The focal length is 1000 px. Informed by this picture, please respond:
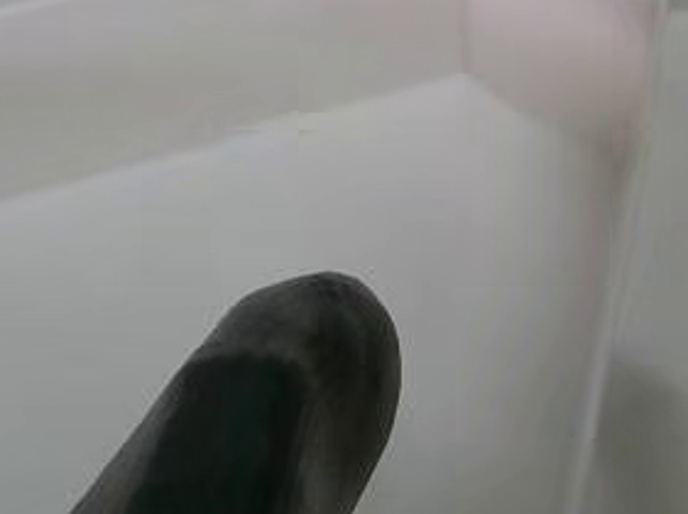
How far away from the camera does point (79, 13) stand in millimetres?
155

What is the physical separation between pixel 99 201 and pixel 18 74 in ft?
0.080

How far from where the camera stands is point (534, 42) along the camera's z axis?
0.511ft

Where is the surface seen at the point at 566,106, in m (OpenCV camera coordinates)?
(0.036, -0.024, 0.159)

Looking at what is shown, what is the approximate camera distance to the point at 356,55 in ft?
0.541

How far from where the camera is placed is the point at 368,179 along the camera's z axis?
0.536 ft

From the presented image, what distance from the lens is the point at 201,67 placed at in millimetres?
163

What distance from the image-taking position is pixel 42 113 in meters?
0.167

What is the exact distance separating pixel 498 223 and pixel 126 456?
9.3 centimetres

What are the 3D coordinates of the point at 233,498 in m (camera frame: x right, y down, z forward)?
(-0.007, 0.015, 0.065)

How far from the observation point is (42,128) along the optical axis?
0.169 m

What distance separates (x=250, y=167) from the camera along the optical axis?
0.559 ft

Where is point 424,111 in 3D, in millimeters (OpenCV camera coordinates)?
(14, -25, 170)

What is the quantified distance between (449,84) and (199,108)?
42mm

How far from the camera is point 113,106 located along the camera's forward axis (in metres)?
0.167
